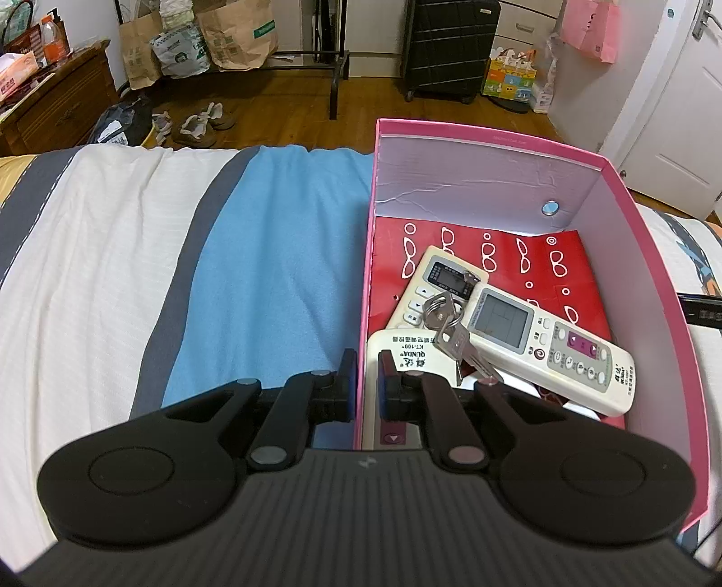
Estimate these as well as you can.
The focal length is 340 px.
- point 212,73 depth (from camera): 1.09m
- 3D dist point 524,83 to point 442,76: 0.47m
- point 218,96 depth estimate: 1.25m
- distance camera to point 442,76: 1.22m
